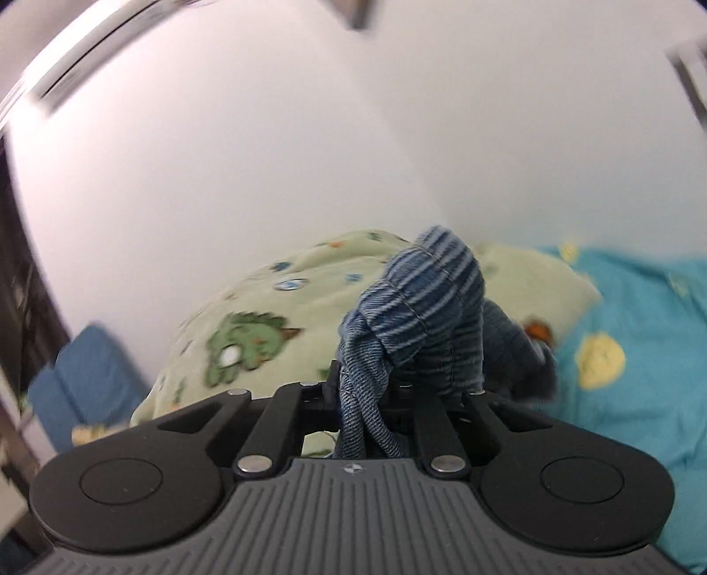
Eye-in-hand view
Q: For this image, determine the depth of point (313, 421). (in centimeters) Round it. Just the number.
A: 9
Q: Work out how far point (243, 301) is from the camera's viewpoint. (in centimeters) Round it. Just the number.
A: 67
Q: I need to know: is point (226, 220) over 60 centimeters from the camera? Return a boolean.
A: True
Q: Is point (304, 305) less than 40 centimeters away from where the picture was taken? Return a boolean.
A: False
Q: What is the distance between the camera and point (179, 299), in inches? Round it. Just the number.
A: 40
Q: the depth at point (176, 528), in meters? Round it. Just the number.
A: 0.04
